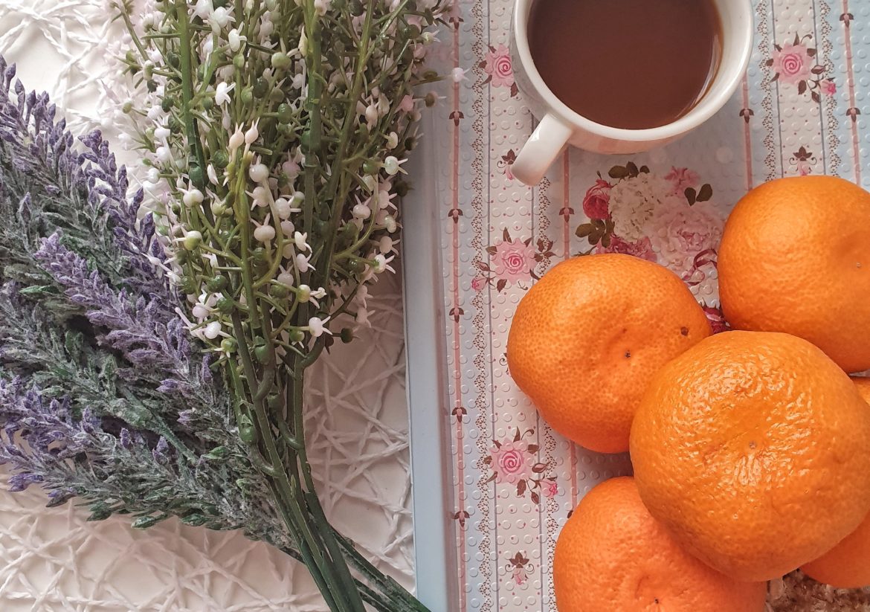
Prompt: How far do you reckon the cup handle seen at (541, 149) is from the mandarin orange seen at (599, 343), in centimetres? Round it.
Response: 7 cm

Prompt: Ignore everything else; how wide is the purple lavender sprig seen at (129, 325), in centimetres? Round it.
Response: 2 cm

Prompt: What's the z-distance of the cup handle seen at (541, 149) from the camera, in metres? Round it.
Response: 0.33 m

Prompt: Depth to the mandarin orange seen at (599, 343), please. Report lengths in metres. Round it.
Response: 0.34 m

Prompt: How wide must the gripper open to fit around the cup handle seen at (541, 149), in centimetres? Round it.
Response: 1 cm

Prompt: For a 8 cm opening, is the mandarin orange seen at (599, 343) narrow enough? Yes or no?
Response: yes

